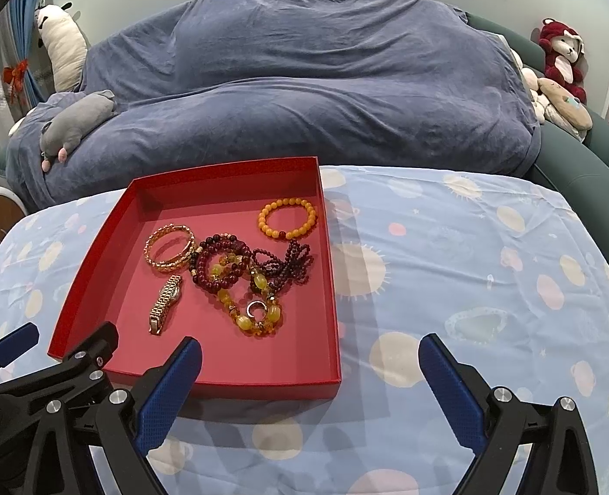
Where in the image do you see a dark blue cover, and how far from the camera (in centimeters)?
(309, 82), 83.2 centimeters

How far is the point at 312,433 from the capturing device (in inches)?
5.89

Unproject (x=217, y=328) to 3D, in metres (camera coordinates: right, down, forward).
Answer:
(-0.073, 0.067, 0.209)

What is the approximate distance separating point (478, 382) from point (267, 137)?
30.08 inches

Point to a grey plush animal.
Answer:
[77, 123]

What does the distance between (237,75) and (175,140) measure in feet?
1.483

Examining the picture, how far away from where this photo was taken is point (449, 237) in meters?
0.266

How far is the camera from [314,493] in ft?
0.391

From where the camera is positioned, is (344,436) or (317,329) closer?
(344,436)

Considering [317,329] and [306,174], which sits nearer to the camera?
[317,329]

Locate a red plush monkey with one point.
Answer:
[563,54]

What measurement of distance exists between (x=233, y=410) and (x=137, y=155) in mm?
847

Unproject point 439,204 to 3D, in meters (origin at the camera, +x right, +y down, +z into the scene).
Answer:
(0.168, -0.056, 0.306)

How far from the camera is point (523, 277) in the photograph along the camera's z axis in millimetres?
223

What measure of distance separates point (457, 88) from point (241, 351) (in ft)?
3.709

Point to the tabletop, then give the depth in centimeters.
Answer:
(483, 277), 22.7 centimeters

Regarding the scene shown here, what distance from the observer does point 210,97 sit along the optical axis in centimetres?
80.4

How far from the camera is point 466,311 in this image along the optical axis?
20.4 cm

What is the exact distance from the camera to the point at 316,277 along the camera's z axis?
239 millimetres

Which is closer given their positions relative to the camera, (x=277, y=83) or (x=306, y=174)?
(x=306, y=174)

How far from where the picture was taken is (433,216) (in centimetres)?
29.1
